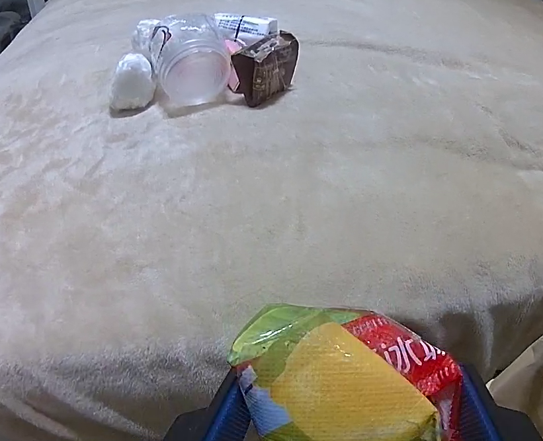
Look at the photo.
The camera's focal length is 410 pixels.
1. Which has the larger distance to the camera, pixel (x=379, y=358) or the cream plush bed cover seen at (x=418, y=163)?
cream plush bed cover seen at (x=418, y=163)
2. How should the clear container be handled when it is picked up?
It should be gripped gently around its sides so that its thin-looking walls are not crushed.
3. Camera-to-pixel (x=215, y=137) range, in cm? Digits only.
31.7
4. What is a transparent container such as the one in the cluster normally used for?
It is normally used for holding or storing food, drink or small items.
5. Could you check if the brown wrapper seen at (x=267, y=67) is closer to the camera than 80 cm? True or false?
True.
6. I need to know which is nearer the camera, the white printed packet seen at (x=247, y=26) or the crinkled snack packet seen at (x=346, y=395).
crinkled snack packet
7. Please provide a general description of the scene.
A soft, pale fabric surface fills most of the view, with a small cluster of items near the top, including a clear container, white bundles and a crumpled brown item. In the foreground, a shiny, crinkled packet in yellow, green and red is positioned between dark gripper fingers.
